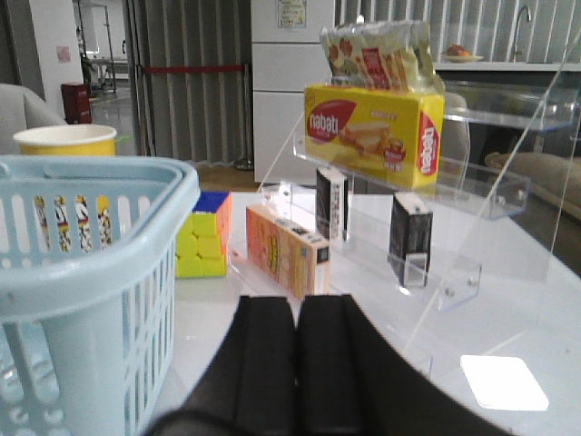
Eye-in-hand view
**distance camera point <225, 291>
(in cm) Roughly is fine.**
Estimated at 56 centimeters.

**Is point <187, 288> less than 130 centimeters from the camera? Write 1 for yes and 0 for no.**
1

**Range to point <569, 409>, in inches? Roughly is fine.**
15 inches.

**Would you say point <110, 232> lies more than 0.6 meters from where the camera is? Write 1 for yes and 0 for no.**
0

